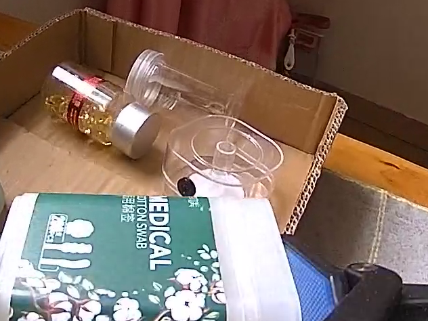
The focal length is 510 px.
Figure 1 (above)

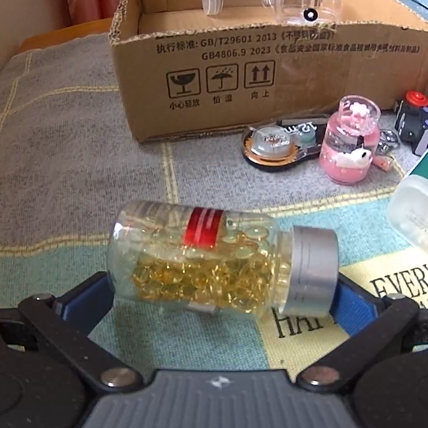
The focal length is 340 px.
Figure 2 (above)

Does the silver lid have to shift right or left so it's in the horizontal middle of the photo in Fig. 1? right
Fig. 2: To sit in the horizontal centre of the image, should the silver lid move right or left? left
